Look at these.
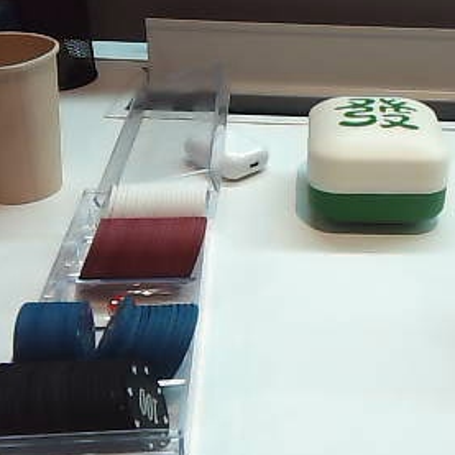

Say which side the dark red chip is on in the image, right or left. left
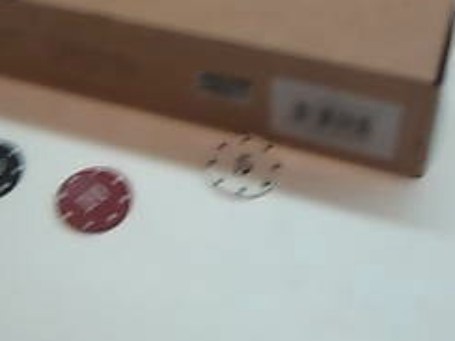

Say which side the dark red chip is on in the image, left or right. left
